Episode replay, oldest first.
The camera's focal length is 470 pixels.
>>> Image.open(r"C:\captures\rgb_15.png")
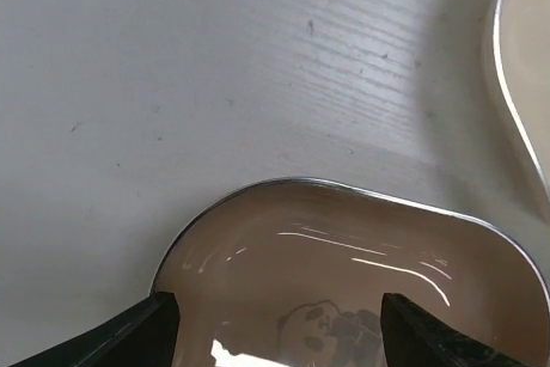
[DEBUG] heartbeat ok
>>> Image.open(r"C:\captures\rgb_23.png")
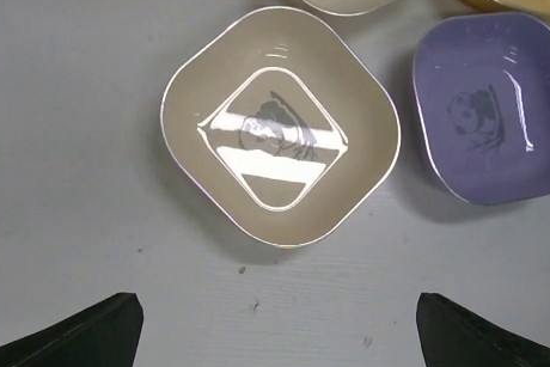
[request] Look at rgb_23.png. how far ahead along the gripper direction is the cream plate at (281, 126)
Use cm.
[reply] 20.3
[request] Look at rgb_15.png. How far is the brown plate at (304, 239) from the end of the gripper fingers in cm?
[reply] 3.2
